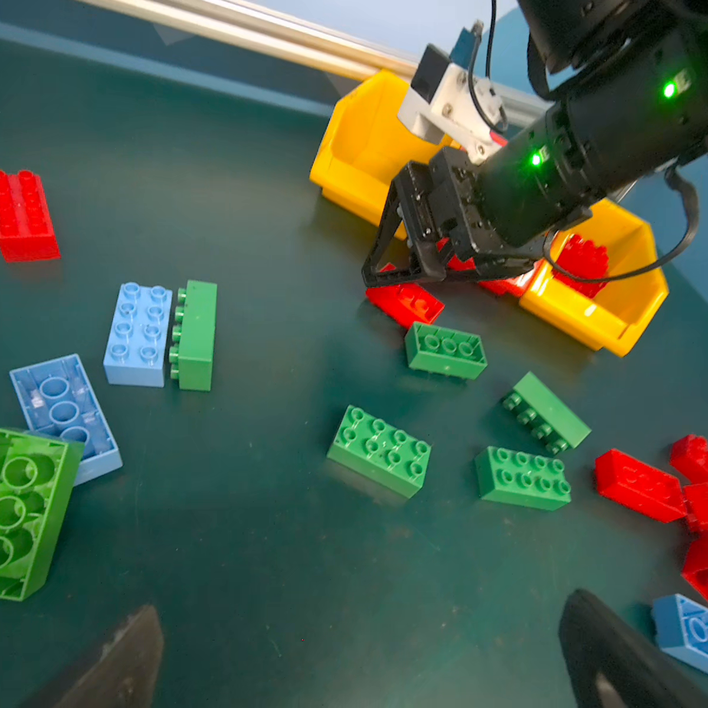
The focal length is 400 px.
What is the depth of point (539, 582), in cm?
26.8
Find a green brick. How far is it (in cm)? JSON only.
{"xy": [5, 537], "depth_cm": 16.8}
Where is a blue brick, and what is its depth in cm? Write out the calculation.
Pixel: (52, 384)
Edges: (40, 362), (91, 479)
Span in pixels = √((91 − 40)² + (479 − 362)²) = 128 px
Physical span ≈ 6.6 cm
Depth = focal length × physical span ÷ span in pixels = 400 × 6.6 ÷ 128 = 20.6 cm
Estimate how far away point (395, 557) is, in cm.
24.4
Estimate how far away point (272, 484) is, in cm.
24.3
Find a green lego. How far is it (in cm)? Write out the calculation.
Pixel: (441, 350)
Edges: (405, 343), (486, 359)
Span in pixels = √((486 − 405)² + (359 − 343)²) = 83 px
Physical span ≈ 7.2 cm
Depth = focal length × physical span ÷ span in pixels = 400 × 7.2 ÷ 83 = 34.7 cm
